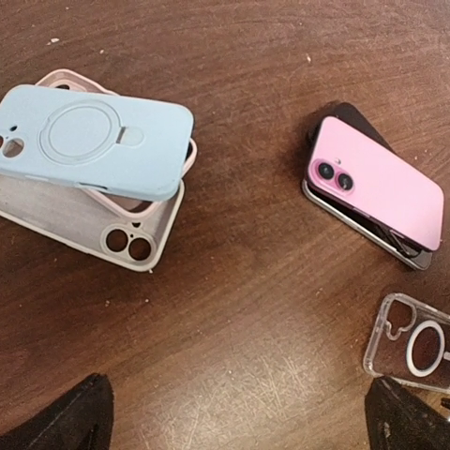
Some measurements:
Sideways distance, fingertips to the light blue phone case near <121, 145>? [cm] left: 7.6
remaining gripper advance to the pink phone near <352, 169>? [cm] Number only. 17.6
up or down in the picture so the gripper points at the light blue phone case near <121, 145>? up
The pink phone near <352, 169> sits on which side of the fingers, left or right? right
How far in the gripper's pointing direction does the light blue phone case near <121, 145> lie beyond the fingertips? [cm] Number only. 13.0
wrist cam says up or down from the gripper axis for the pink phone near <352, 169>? up
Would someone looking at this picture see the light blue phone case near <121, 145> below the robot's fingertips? no
